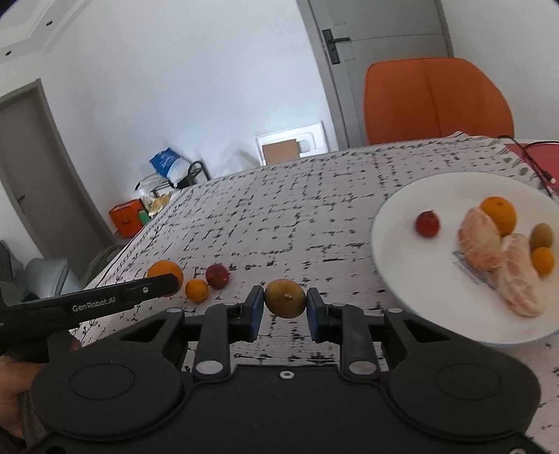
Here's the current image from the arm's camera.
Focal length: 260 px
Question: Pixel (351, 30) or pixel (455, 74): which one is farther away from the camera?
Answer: pixel (351, 30)

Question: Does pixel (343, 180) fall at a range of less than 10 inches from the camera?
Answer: no

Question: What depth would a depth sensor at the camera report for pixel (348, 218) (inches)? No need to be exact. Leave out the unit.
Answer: 11

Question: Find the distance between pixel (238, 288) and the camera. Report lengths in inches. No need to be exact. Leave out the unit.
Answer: 10

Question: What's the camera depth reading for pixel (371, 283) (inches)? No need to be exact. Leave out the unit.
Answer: 8

